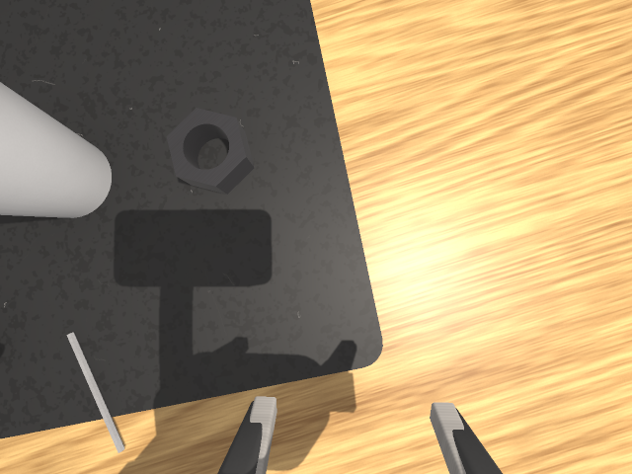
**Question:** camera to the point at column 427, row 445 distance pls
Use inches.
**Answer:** 7.1 in

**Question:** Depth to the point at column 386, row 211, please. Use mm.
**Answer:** 190 mm

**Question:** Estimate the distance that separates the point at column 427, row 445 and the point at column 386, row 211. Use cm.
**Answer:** 13.1 cm

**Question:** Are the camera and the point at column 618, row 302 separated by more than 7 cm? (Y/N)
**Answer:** Y

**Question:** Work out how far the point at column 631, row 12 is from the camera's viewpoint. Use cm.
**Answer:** 19.5 cm

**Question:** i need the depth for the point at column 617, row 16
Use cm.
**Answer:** 19.5 cm

